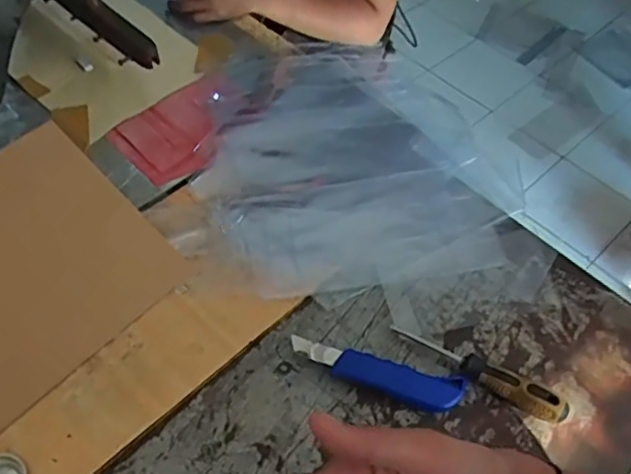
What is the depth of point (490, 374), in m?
0.602
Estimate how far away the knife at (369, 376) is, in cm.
61.0
